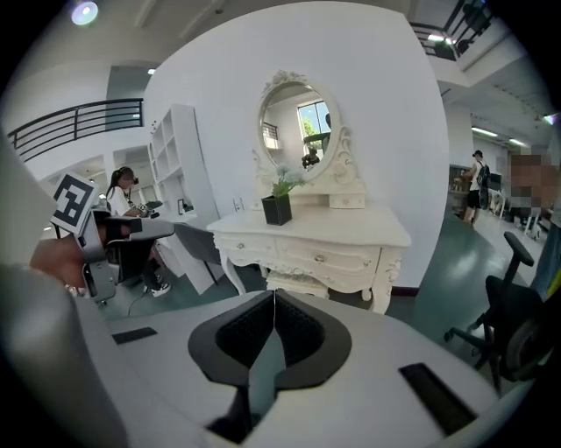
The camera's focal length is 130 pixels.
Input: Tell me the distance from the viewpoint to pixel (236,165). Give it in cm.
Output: 99.2 cm
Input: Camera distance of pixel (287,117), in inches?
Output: 27.3 in
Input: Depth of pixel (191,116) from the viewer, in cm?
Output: 96.5 cm
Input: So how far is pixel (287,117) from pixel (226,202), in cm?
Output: 90.3 cm
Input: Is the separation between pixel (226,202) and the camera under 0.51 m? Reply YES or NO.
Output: NO
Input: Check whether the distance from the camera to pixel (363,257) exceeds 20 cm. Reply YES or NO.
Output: YES
